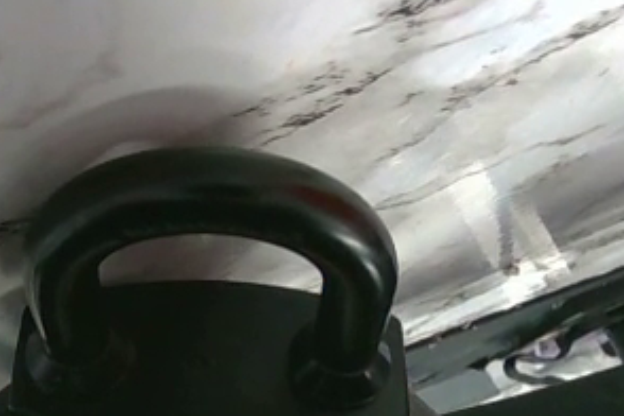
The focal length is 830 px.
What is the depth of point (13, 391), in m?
0.11
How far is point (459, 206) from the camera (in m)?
0.16
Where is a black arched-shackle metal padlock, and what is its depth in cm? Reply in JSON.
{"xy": [192, 414], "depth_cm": 11.0}
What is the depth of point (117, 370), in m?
0.11
